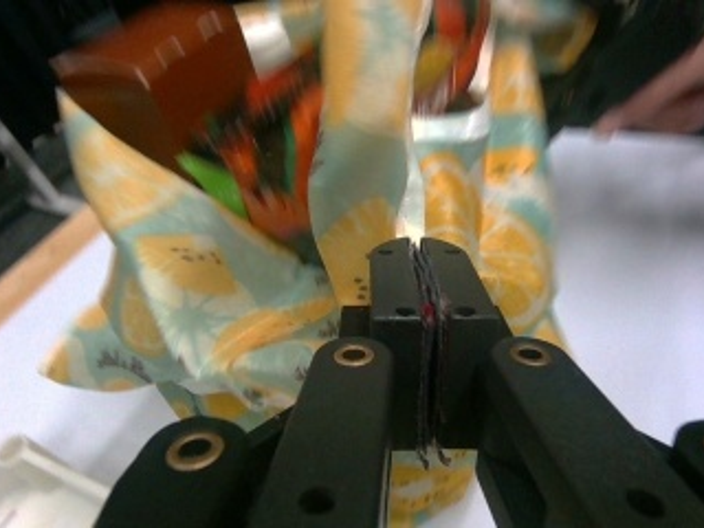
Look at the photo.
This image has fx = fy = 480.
Operator: I'd like the distance from the camera to the spot at pixel (47, 38).
Robot: around 191.4 centimetres
Operator: Say the depth of the spot at pixel (67, 23).
Robot: around 195.5 centimetres
Operator: So how far away from us is the spot at pixel (476, 366) in this picture?
Robot: around 7.9 centimetres
Operator: How much further from the camera does the spot at pixel (610, 122) appear to be than the spot at pixel (537, 383)?
Robot: around 18.2 centimetres
